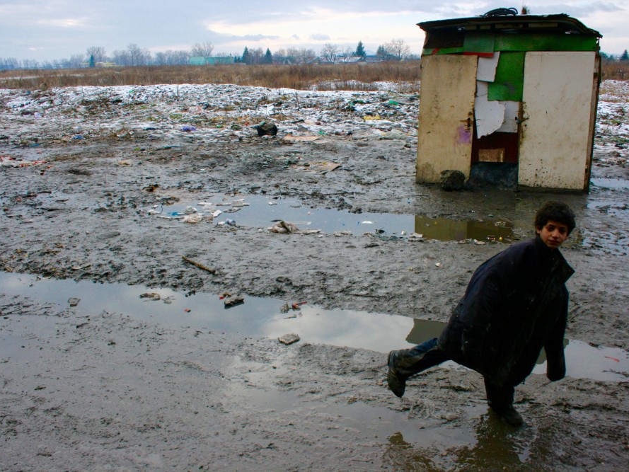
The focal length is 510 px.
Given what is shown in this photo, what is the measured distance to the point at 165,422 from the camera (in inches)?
114

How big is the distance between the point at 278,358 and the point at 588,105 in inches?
234

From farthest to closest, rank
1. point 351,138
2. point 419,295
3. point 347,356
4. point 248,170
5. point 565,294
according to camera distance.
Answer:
point 351,138 > point 248,170 > point 419,295 > point 347,356 > point 565,294

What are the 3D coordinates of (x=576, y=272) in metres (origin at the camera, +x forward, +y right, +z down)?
(4.72, 2.43, 0.34)

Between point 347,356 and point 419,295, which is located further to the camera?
point 419,295

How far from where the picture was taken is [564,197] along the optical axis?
291 inches

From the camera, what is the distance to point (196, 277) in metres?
4.86

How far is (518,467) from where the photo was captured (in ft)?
8.26

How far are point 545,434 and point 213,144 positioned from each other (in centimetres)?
1055

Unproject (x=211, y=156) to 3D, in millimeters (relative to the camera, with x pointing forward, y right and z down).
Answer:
(10631, -2113, -1634)

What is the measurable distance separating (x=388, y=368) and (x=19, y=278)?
3.85 meters

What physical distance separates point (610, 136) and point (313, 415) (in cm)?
1224

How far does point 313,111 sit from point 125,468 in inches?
583

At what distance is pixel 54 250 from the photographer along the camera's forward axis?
5597 millimetres

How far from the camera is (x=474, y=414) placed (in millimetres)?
2906

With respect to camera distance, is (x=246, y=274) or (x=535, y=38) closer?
(x=246, y=274)

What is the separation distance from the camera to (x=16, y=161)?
10.6 metres

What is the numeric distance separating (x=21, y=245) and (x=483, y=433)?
522 cm

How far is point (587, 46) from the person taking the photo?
270 inches

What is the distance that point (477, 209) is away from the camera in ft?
22.6

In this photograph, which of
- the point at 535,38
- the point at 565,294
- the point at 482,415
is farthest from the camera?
the point at 535,38

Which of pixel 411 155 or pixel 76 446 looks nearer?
pixel 76 446

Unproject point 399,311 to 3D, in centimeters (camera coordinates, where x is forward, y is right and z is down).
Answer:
(414, 69, 61)
